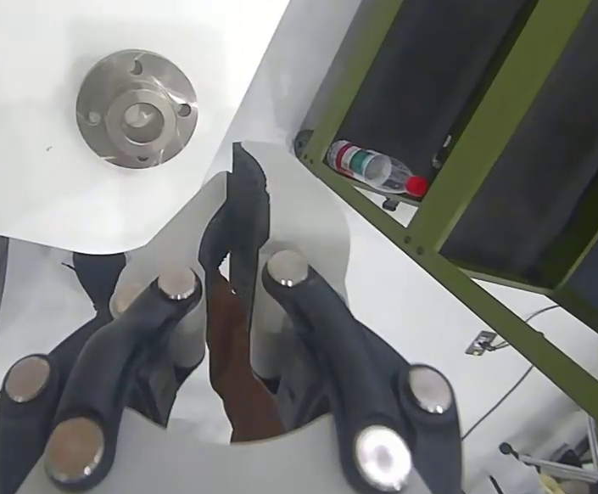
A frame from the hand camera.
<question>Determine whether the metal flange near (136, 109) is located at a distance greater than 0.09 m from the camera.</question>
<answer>Yes</answer>
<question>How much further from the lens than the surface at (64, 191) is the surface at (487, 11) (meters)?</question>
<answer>0.649</answer>
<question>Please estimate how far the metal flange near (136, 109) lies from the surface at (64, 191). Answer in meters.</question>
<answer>0.061</answer>
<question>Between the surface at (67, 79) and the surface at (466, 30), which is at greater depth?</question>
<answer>surface at (466, 30)</answer>
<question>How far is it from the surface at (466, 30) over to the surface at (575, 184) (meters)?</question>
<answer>0.381</answer>
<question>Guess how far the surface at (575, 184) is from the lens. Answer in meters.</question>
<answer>0.732</answer>
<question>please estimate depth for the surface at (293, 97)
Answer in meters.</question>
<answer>0.894</answer>
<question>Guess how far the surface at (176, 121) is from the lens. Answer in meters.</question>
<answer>0.174</answer>
